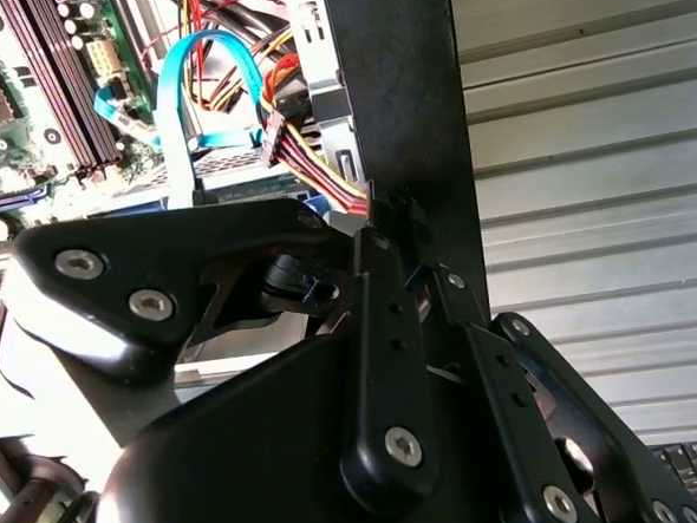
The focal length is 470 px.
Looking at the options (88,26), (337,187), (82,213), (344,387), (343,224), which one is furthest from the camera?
(82,213)

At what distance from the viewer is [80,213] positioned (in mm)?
358

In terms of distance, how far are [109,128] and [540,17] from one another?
11.35 inches

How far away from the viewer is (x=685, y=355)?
387mm

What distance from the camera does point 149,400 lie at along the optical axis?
2.81 inches

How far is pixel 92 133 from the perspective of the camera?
1.043ft

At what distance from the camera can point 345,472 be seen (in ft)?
0.212

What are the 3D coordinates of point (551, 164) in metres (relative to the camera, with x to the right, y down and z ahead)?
(0.142, -0.068, 0.323)

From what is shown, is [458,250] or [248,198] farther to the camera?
[248,198]

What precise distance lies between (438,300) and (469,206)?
0.054 m

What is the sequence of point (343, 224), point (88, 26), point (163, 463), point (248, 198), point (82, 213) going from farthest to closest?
1. point (82, 213)
2. point (88, 26)
3. point (248, 198)
4. point (343, 224)
5. point (163, 463)

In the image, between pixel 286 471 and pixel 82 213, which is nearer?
pixel 286 471

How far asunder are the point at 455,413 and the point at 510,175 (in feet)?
0.909

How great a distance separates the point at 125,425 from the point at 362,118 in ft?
0.371

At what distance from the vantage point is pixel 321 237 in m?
0.114

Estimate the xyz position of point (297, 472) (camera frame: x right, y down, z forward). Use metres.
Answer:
(-0.007, 0.028, 0.063)

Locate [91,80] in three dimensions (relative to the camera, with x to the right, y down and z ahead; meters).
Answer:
(-0.168, -0.118, 0.303)

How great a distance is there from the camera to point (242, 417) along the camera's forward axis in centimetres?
6.6

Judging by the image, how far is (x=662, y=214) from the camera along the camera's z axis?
33.1 cm

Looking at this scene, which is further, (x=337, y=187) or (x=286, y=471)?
(x=337, y=187)

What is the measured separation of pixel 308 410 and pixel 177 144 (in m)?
0.106

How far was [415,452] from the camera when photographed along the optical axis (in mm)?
66

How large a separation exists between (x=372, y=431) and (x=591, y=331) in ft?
1.239
